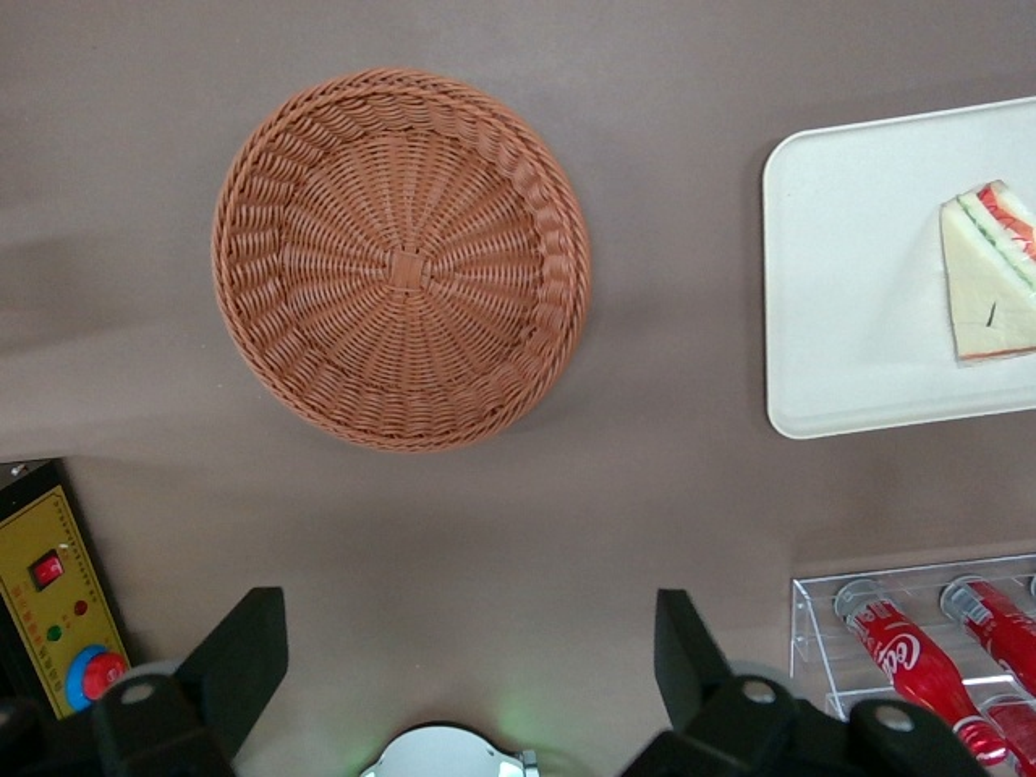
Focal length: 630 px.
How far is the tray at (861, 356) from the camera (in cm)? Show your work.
Physical size ≈ 26.5 cm
Edge pixels: (898, 119), (906, 424)
Apparent size = sqrt((906 - 898)^2 + (424 - 119)^2) = 305 px
Distance = focal length * physical size / apparent size = 630 * 26.5 / 305 = 54.7 cm
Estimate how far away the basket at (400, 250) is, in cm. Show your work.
Physical size ≈ 28.9 cm
Edge pixels: (400, 70), (400, 450)
Apparent size = 450 - 70 = 380 px
Distance = focal length * physical size / apparent size = 630 * 28.9 / 380 = 47.9 cm
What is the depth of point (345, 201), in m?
0.504
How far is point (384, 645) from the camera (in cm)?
66.3
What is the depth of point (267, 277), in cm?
51.8
